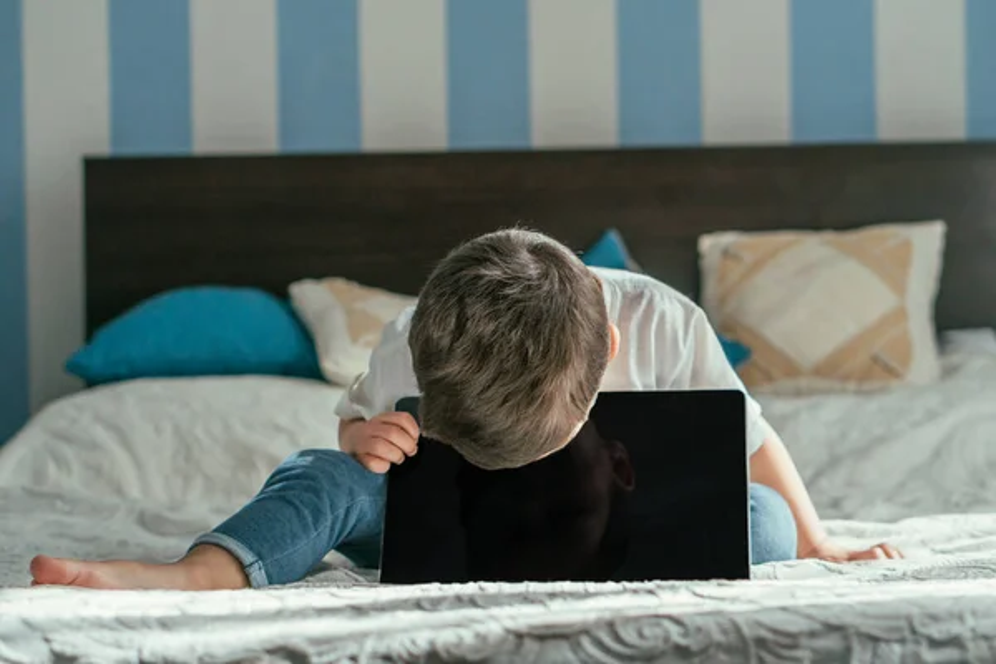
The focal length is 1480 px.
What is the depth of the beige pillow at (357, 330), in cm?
281.8
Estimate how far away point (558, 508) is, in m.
1.403
